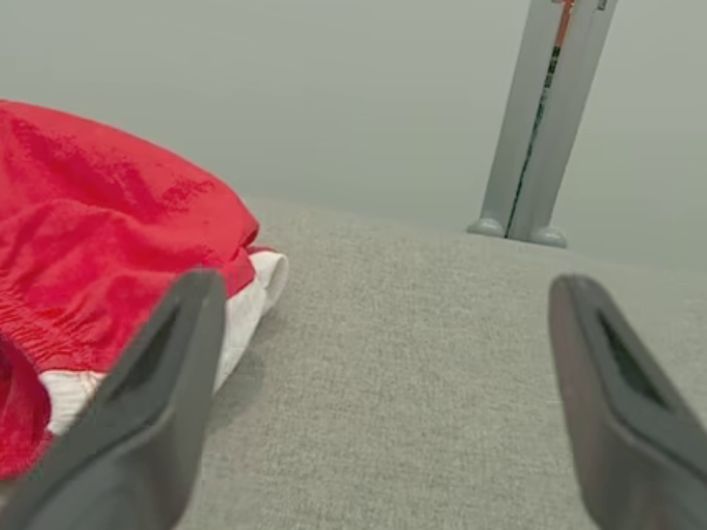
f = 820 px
Operator: From where the camera sits, does the surface at (376, 505) lie nearer than the surface at (83, 125)? Return a boolean.
Robot: true
Operator: Distance of the surface at (25, 240) from the lens?
Robot: ~0.30 m
Operator: How far do you reckon the surface at (376, 505) is from the surface at (25, 240)?
Robot: ~0.16 m
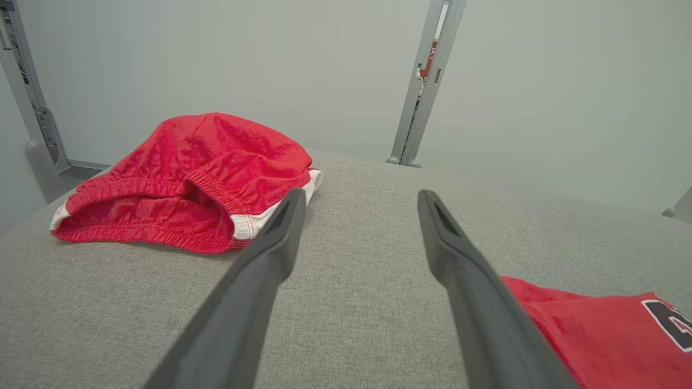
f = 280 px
Operator: From where the camera sits, does the surface at (548, 307) lie nearer than the surface at (61, 28)? Return a boolean.
Robot: true
Operator: Distance of the surface at (306, 314) from the lens?
Robot: ~0.22 m
Operator: How far do you reckon the surface at (548, 307) is from the surface at (569, 237)?
Robot: ~0.21 m
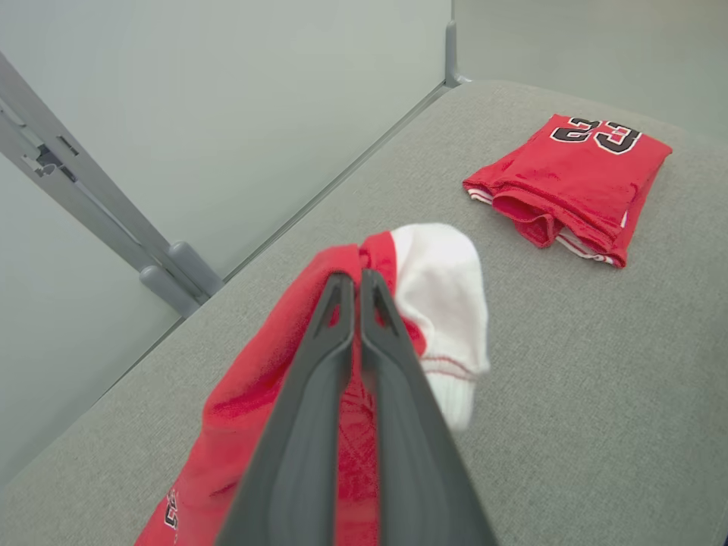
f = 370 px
Operator: From where the camera sits, does the surface at (450, 208) lie nearer than the surface at (600, 428)? Return a boolean.
Robot: false
Operator: Distance of the surface at (80, 411) from the lens?
Robot: ~0.69 m
Operator: How far do you reckon the surface at (80, 411) is from the surface at (450, 208)?
Robot: ~0.79 m
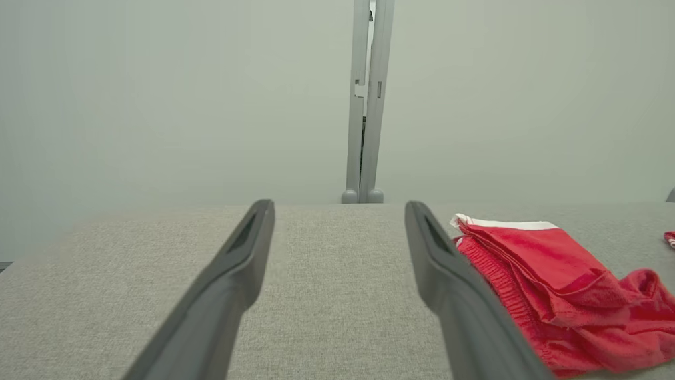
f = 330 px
Operator: From where the camera sits, does the surface at (649, 198) lie nearer than the surface at (29, 59)? Return a boolean.
Robot: false
Operator: Distance of the surface at (105, 332) from the lens?
Robot: ~0.26 m
Operator: How far do you reckon the surface at (649, 198) is from the surface at (29, 59)?
Robot: ~1.60 m
